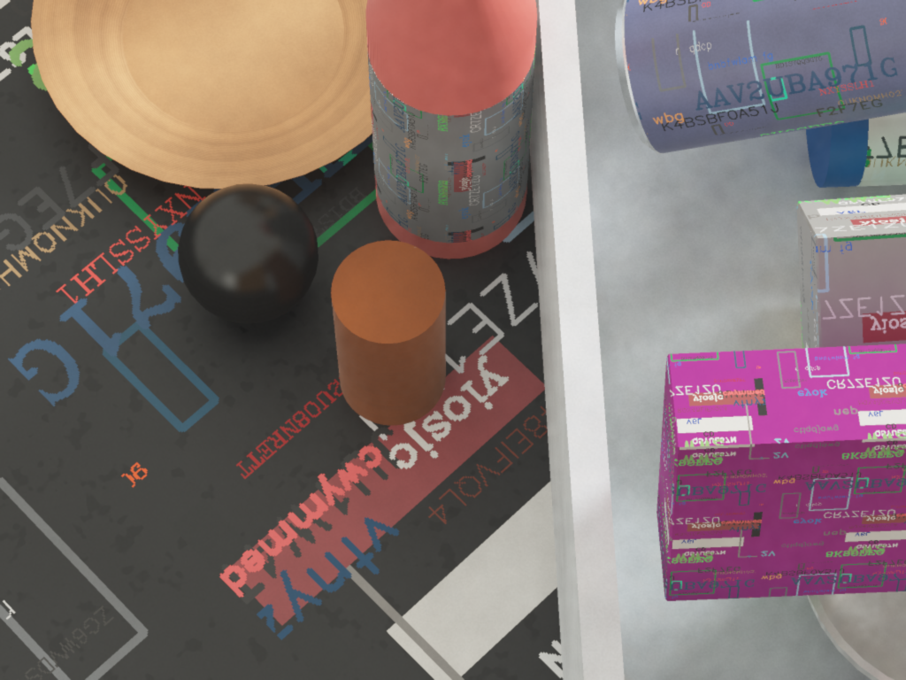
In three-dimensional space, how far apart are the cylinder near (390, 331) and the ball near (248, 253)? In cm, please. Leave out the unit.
7.8
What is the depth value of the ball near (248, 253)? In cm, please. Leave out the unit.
100.1
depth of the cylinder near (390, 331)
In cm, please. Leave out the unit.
95.8
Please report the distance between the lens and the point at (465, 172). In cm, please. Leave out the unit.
99.1
